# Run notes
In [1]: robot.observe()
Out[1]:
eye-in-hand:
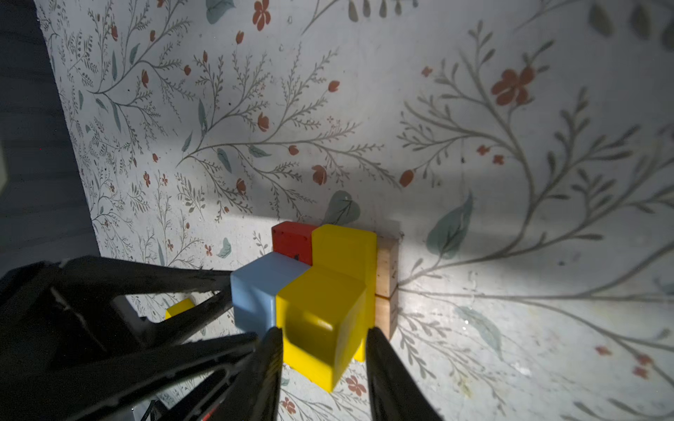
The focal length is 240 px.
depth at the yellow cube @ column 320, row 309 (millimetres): 90
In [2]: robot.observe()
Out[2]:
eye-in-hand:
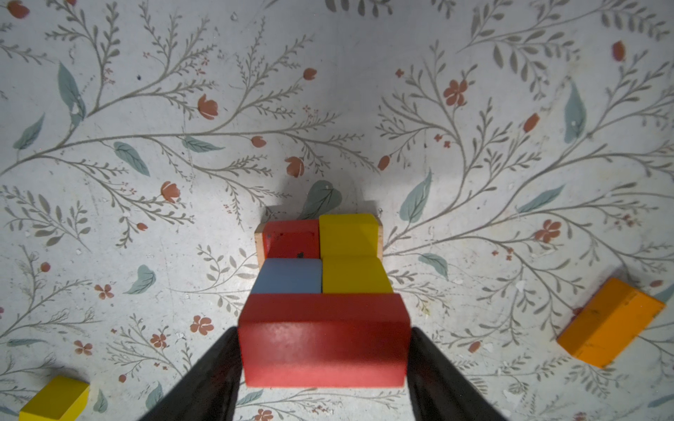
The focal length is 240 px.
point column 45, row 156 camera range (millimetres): 137
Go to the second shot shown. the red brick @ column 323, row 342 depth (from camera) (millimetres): 81
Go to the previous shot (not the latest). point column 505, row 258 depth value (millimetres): 101
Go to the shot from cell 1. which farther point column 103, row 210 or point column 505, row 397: point column 103, row 210
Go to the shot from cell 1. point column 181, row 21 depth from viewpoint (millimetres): 191
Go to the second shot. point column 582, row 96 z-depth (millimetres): 130
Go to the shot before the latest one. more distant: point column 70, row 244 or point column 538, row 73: point column 70, row 244
